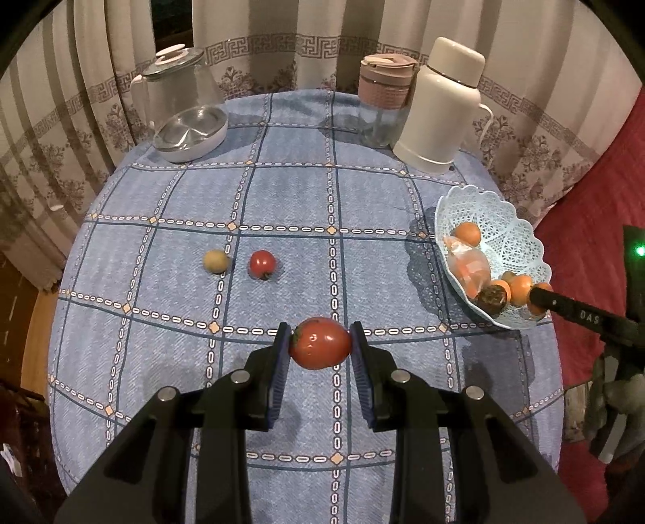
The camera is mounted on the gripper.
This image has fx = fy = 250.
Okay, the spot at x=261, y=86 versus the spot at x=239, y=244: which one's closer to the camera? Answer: Comparing the spot at x=261, y=86 with the spot at x=239, y=244, the nearer to the camera is the spot at x=239, y=244.
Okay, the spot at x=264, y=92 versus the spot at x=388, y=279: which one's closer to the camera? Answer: Comparing the spot at x=264, y=92 with the spot at x=388, y=279, the nearer to the camera is the spot at x=388, y=279.
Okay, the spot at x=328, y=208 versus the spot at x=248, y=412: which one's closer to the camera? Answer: Comparing the spot at x=328, y=208 with the spot at x=248, y=412, the nearer to the camera is the spot at x=248, y=412.
